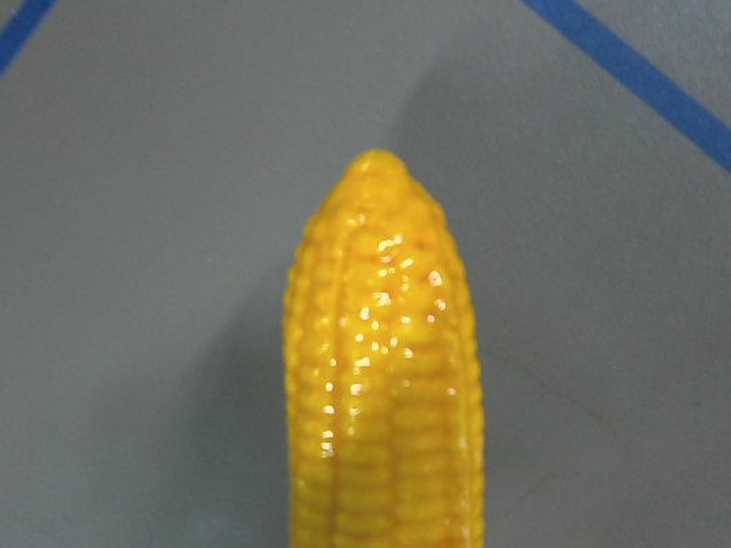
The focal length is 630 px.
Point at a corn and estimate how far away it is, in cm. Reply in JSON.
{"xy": [383, 391], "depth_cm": 12.3}
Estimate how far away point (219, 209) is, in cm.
21.3
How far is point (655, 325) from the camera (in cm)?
19.8
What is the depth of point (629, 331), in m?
0.20
